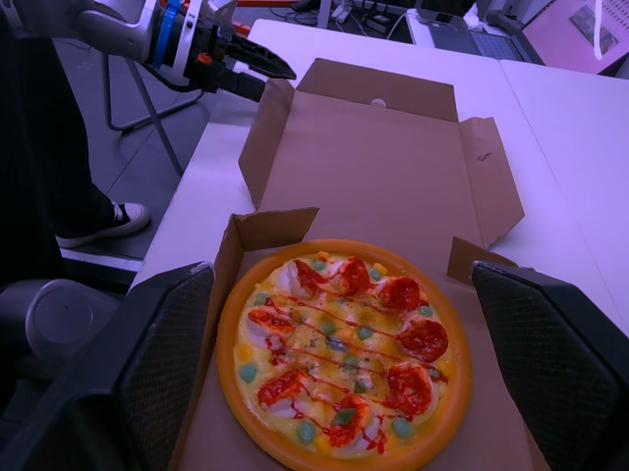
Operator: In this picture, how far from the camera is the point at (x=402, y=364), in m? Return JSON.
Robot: {"estimate_m": 0.244}
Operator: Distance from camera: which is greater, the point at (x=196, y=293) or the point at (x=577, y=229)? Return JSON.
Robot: {"estimate": "point at (x=577, y=229)"}
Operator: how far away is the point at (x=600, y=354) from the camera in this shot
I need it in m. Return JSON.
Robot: {"estimate_m": 0.061}
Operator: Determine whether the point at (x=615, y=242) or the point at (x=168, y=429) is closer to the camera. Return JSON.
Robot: {"estimate": "point at (x=168, y=429)"}
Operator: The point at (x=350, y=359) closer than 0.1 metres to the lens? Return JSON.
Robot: {"estimate": false}
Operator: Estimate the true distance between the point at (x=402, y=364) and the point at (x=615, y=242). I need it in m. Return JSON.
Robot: {"estimate_m": 0.292}
